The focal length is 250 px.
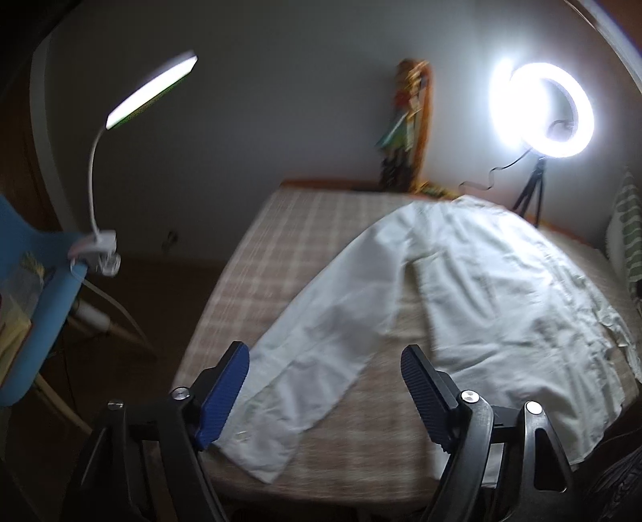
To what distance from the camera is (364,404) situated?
213mm

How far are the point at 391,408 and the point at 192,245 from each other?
830mm

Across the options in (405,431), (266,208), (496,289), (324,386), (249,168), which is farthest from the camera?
(249,168)

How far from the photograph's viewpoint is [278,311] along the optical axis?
0.957 feet

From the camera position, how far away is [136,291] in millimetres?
742

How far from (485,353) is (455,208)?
1.160 ft

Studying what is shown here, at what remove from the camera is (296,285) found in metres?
0.321

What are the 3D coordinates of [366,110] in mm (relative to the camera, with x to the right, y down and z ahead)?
(96, -383, 465)

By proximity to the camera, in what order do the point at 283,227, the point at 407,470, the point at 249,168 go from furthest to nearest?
1. the point at 249,168
2. the point at 283,227
3. the point at 407,470

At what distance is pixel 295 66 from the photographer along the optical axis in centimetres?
40.2

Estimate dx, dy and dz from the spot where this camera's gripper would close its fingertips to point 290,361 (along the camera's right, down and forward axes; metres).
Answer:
(-0.035, 0.050, 0.114)

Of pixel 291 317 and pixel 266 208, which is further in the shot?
pixel 266 208

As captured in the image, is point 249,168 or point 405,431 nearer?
point 405,431

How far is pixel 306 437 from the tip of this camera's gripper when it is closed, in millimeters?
125

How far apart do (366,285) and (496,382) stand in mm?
199

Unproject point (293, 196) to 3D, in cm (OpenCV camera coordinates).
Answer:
(-6.5, -17.2, 50.2)

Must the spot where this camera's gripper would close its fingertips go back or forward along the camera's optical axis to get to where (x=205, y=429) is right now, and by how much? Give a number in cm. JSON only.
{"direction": "back", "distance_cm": 7.1}

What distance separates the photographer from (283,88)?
17.34 inches

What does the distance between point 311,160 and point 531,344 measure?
1.946 feet

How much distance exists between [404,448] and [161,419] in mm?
208

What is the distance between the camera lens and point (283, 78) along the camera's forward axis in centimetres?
42.4

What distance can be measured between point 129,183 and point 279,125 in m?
0.579

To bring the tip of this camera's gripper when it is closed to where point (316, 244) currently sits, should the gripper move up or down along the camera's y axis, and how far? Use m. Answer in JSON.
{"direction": "up", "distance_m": 0.088}

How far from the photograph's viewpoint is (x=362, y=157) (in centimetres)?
54.8

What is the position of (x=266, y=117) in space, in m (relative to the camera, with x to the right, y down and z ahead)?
(-0.139, -0.387, 0.493)

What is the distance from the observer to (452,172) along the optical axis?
0.538 meters

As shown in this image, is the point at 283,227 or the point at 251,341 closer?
the point at 251,341
